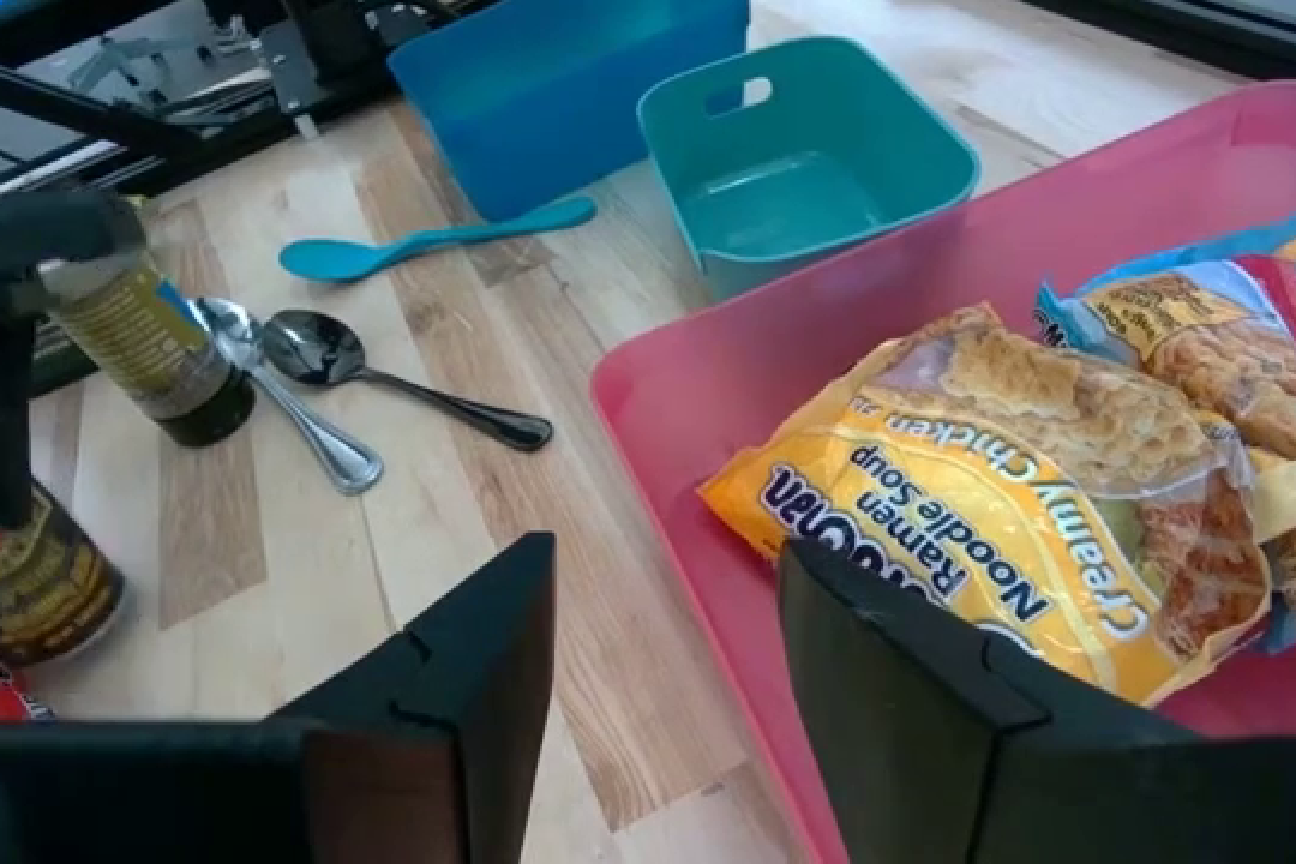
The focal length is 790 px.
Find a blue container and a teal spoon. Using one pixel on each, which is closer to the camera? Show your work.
Blue container: at (807, 166), depth: about 39.2 cm
Teal spoon: at (318, 260), depth: about 43.9 cm
Compare the depths: 39.2 < 43.9
Answer: blue container
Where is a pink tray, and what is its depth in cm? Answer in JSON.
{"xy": [1239, 164], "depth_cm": 26.7}
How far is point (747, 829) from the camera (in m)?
0.210
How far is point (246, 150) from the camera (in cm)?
58.0
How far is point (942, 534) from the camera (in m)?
0.202
